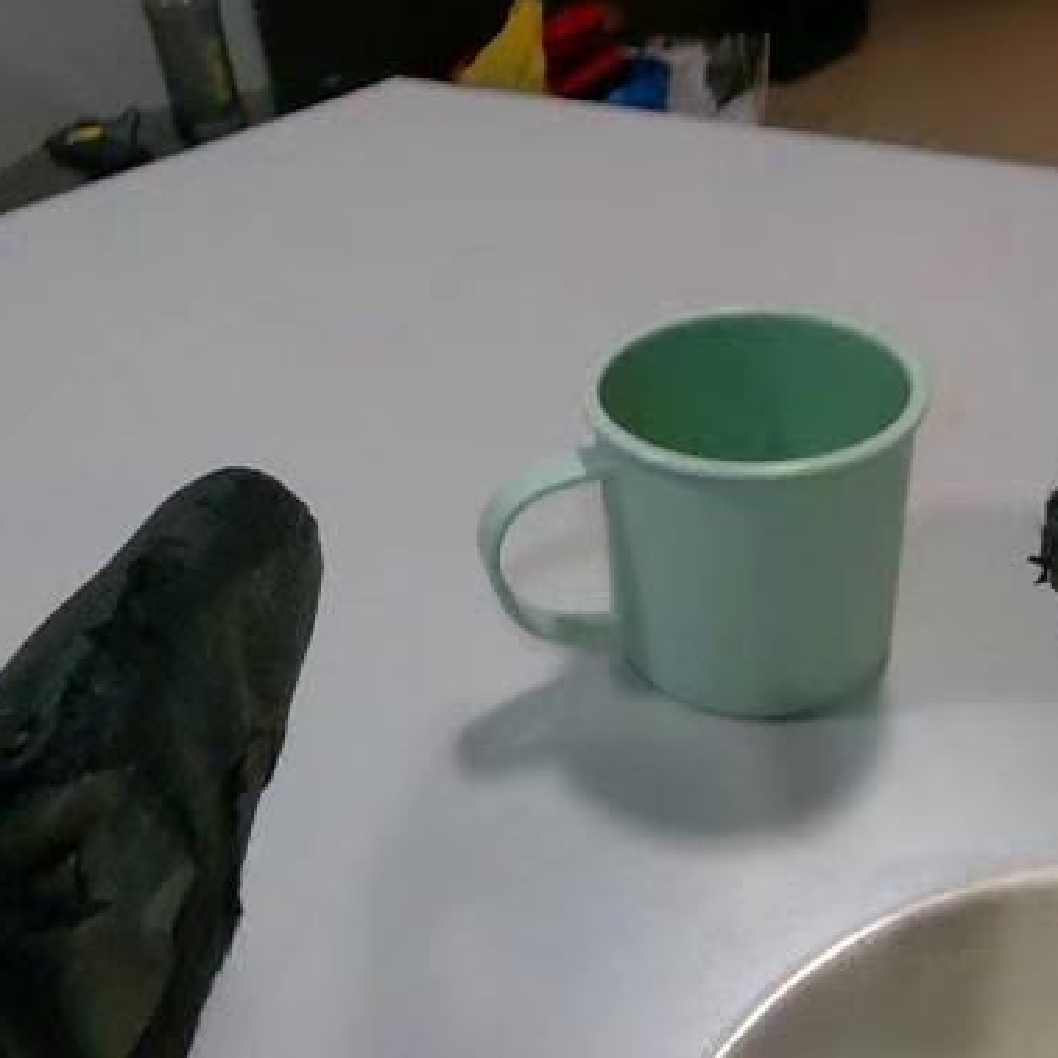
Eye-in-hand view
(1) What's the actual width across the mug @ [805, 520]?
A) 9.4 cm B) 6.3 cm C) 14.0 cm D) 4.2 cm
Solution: A
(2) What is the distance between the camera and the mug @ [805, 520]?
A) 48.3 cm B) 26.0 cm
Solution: B
